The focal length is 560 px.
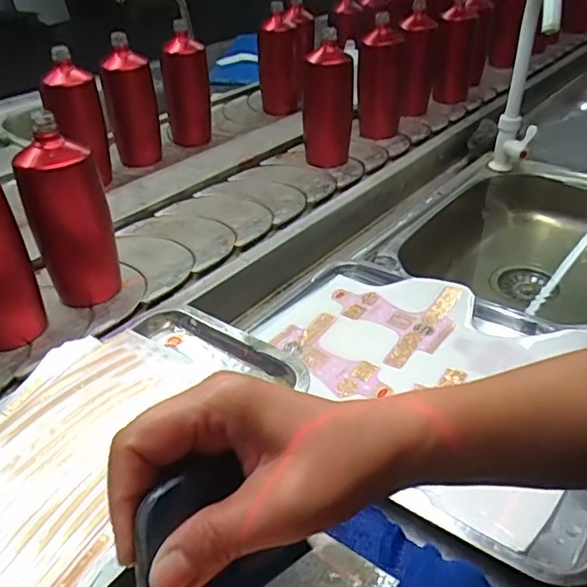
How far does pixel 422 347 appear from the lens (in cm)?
59.1

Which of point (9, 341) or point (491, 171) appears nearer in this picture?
point (9, 341)

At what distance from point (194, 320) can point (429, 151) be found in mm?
643

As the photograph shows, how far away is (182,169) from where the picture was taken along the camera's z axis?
0.953 metres

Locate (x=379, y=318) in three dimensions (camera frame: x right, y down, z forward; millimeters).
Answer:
(97, 29, 632)

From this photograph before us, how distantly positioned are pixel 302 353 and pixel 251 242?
23.4 centimetres

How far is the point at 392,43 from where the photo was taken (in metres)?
1.082

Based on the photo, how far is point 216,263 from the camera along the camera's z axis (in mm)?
714

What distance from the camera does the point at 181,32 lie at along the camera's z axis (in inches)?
40.56

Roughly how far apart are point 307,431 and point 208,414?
3.9cm

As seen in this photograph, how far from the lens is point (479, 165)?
1027 millimetres

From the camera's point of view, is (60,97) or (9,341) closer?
(9,341)

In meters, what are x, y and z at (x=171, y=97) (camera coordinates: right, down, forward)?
(-0.233, -0.374, 1.068)

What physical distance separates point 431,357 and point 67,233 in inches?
16.39

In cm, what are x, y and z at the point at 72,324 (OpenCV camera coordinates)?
(-24.3, 3.4, 61.8)

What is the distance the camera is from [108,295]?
0.663m

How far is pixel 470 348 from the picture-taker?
594 mm

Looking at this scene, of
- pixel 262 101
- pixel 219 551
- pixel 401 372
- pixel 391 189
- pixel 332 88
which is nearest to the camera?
pixel 219 551

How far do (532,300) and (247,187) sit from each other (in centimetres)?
47.0

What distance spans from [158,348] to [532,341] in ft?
1.256

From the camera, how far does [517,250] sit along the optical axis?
945mm

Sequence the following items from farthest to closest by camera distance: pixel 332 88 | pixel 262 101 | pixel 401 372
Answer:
pixel 262 101, pixel 332 88, pixel 401 372

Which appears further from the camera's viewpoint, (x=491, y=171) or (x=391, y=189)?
(x=391, y=189)
